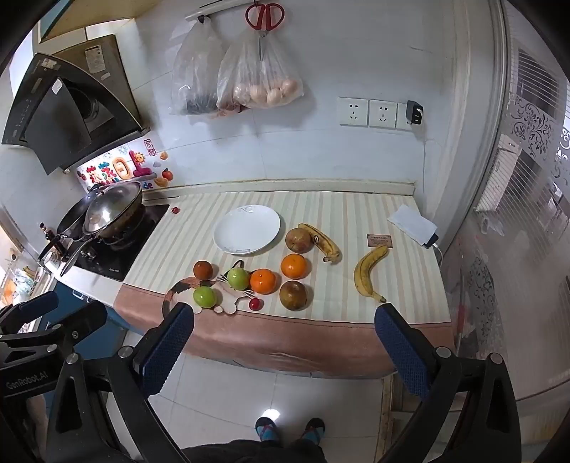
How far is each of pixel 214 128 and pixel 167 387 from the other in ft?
4.70

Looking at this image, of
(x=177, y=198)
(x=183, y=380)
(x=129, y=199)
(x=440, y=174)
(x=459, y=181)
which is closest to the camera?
(x=459, y=181)

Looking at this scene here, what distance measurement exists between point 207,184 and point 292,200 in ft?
1.18

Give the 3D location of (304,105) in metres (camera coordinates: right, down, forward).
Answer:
(0.062, -0.401, 0.558)

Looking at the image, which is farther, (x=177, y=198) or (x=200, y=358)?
(x=200, y=358)

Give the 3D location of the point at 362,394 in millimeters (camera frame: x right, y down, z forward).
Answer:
(420, 807, 909)

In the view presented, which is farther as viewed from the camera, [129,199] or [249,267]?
[129,199]

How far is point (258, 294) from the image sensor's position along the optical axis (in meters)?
0.53

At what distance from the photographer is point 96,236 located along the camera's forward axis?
23.65 inches

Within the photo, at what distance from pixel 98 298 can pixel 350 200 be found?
972 mm

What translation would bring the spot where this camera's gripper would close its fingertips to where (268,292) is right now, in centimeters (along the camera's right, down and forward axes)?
(-3.5, 8.7, 39.3)

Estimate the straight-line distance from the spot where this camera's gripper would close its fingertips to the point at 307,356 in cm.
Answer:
36.6

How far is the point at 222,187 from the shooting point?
834mm

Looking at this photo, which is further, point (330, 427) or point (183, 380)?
point (183, 380)

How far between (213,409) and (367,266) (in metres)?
1.15

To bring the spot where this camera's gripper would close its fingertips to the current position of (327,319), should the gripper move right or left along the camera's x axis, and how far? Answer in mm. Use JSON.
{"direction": "right", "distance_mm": 97}

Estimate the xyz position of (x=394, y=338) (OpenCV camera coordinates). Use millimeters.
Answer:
(53, 46, 88)

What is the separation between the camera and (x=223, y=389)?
1.01m

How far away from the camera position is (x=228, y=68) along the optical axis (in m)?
0.42

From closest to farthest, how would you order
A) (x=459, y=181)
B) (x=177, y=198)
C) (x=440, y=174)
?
(x=459, y=181) → (x=440, y=174) → (x=177, y=198)

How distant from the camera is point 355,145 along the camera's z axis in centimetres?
62.9

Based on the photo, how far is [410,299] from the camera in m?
0.46

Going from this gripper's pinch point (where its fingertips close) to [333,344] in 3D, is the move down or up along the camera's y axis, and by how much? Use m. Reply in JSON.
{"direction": "down", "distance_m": 0.181}

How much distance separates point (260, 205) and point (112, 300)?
613 mm

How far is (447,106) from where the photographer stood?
1.407ft

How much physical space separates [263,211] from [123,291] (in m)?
0.55

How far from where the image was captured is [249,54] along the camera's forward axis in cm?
40.0
